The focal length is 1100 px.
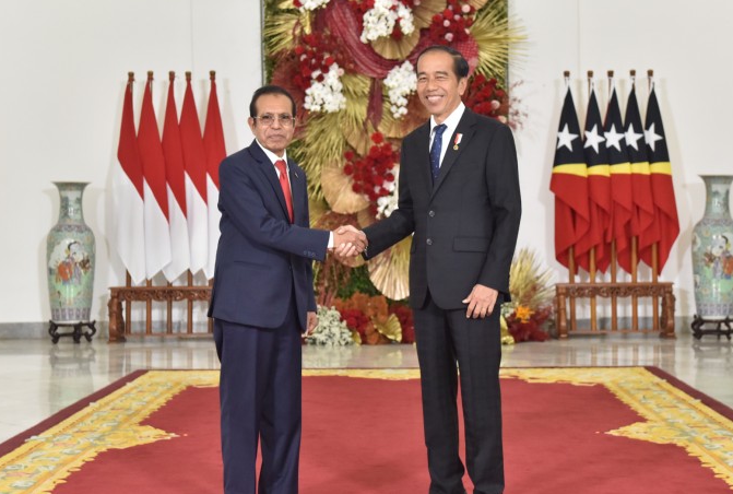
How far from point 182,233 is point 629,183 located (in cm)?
411

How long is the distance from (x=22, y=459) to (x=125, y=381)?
244 centimetres

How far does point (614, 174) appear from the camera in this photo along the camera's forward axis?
1001cm

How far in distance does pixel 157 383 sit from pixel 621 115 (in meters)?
5.22

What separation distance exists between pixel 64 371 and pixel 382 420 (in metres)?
3.17

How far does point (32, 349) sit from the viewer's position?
9637mm

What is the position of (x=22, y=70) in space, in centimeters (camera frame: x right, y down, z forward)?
(-331, -170, 1060)

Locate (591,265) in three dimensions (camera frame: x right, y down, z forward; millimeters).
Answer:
(2068, 166, 10037)

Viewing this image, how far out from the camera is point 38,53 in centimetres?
1059

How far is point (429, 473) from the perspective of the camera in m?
4.10

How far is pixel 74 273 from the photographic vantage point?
389 inches

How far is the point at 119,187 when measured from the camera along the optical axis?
10.2 metres

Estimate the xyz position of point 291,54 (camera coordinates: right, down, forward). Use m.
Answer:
(-0.70, -1.79, 10.16)

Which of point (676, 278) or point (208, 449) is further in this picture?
point (676, 278)

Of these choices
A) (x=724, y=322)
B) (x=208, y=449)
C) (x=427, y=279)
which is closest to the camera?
(x=427, y=279)

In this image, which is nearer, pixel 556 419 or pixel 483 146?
pixel 483 146

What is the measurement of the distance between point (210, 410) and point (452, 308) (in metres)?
2.92

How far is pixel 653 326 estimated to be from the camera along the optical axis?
9.98 metres

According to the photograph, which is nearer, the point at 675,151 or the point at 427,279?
the point at 427,279

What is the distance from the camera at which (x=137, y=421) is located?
590 centimetres

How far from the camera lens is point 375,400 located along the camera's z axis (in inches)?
257

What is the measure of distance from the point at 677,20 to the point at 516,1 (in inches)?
60.7

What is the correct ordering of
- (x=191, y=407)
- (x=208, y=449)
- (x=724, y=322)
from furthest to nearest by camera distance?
(x=724, y=322)
(x=191, y=407)
(x=208, y=449)
